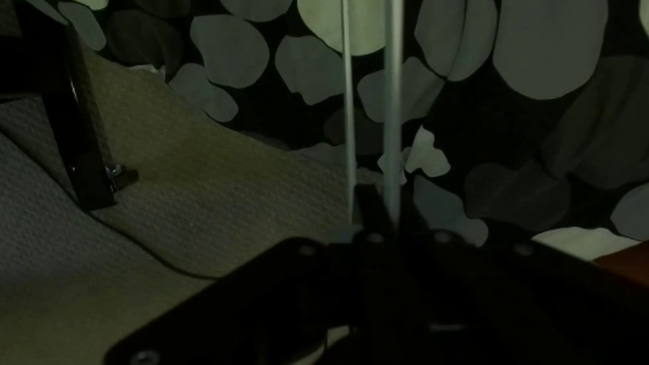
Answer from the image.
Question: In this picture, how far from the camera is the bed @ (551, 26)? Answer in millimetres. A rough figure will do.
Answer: Approximately 365 mm.

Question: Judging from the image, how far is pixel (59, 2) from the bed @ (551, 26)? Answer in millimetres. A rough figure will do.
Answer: Around 406 mm, point to point.

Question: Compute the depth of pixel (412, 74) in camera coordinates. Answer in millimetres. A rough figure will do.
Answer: It's roughly 429 mm from the lens.

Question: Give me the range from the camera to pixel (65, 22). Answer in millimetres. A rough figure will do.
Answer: The depth is 463 mm.

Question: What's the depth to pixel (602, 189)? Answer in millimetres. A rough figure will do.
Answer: 434 mm from the camera.

